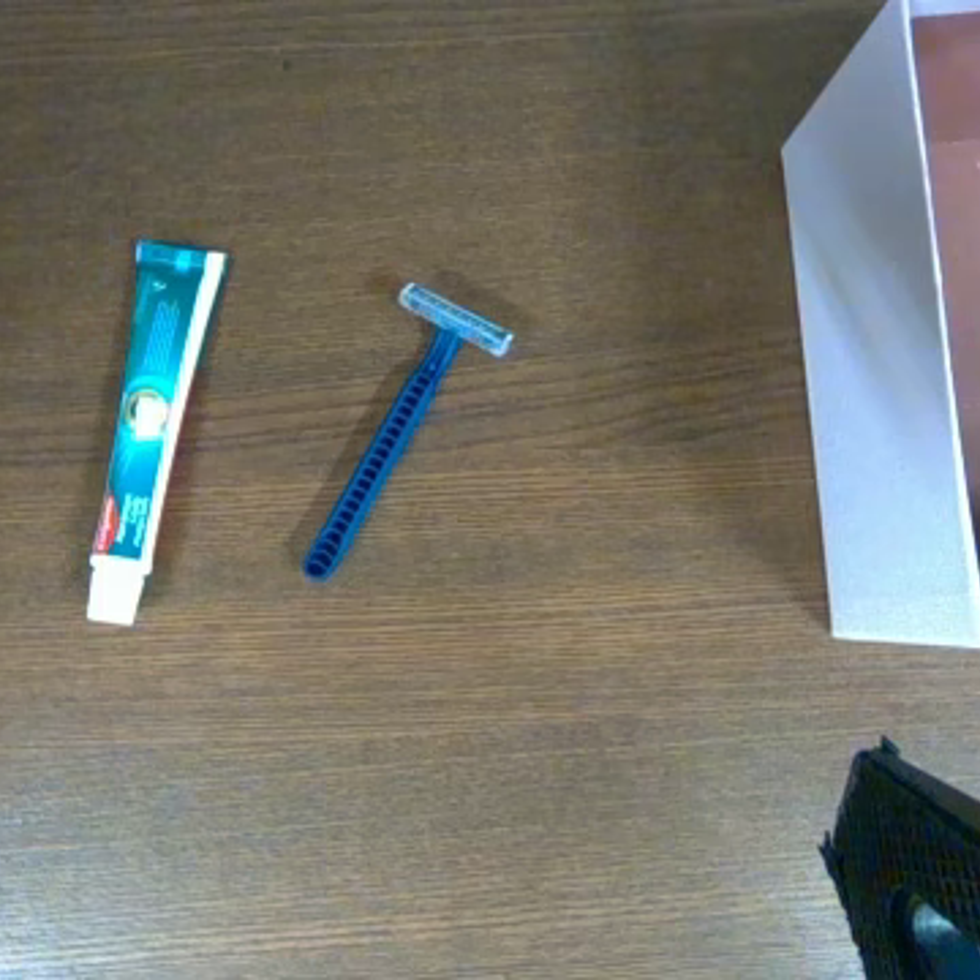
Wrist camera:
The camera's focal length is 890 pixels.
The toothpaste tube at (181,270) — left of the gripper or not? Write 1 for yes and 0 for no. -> 1
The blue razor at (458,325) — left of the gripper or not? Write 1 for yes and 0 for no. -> 0
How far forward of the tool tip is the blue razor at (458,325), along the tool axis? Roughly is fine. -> 25 centimetres ahead.
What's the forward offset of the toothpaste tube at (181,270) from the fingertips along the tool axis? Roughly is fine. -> 27 centimetres ahead.
